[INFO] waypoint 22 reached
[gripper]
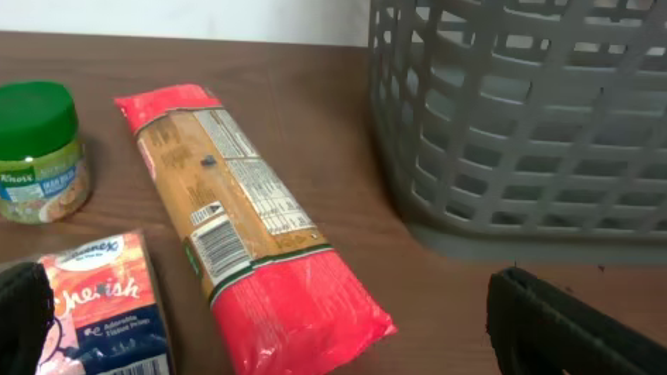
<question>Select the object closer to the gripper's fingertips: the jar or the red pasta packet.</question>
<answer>The red pasta packet.</answer>
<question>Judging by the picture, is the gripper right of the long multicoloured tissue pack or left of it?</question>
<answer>Right.</answer>
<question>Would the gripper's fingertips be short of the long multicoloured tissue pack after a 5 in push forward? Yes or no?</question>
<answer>No.</answer>
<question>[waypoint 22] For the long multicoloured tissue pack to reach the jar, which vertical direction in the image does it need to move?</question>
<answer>Up.</answer>
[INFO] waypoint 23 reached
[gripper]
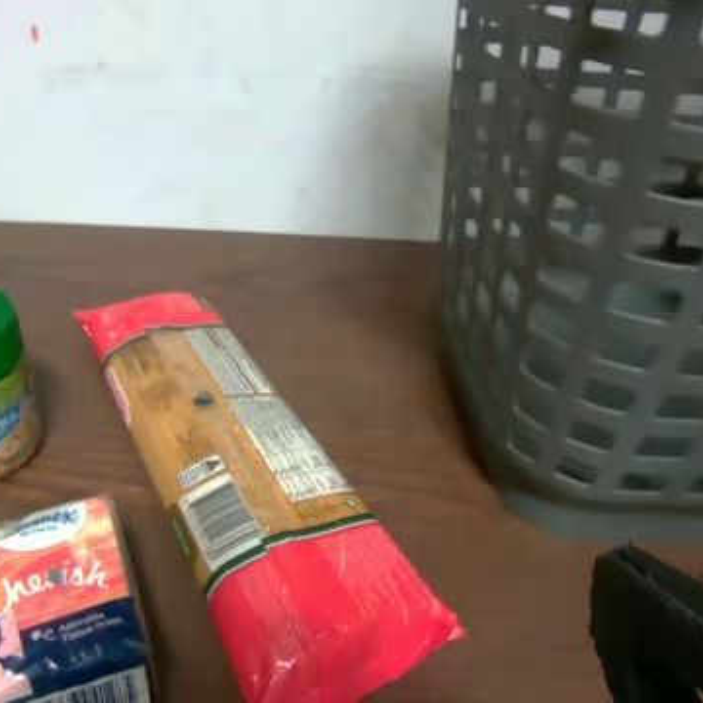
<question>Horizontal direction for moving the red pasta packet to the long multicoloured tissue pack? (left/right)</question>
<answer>Left.</answer>
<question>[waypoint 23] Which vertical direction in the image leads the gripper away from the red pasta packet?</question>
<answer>Up.</answer>
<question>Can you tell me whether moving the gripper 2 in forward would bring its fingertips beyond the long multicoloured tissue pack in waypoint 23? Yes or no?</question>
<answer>No.</answer>
